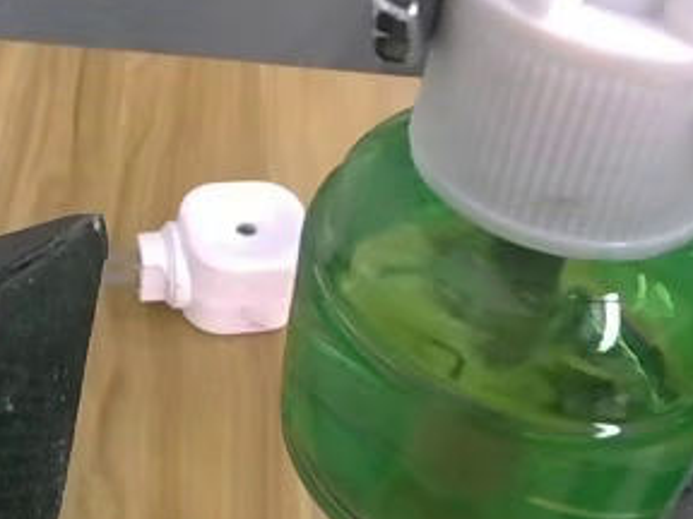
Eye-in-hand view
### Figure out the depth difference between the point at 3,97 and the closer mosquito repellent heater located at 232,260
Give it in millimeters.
106 mm

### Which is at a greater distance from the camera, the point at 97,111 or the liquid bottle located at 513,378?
the point at 97,111

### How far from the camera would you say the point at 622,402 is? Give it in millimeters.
92 mm

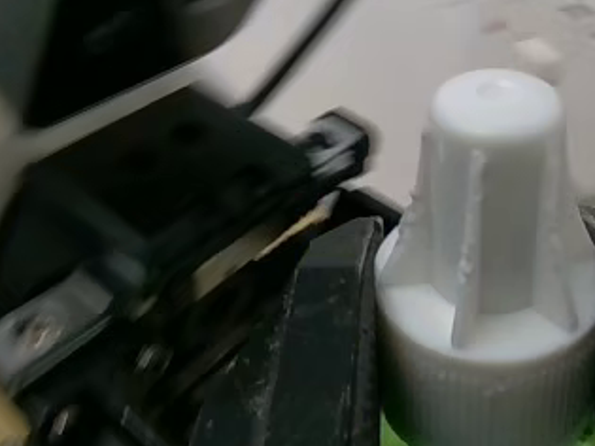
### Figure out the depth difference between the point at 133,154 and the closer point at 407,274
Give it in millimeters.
45 mm

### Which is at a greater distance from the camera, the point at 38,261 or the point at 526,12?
the point at 526,12

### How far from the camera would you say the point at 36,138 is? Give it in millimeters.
119 mm

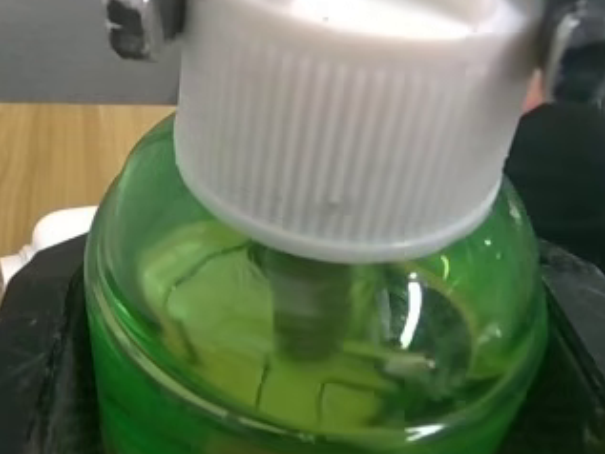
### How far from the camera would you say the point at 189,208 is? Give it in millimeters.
61 mm

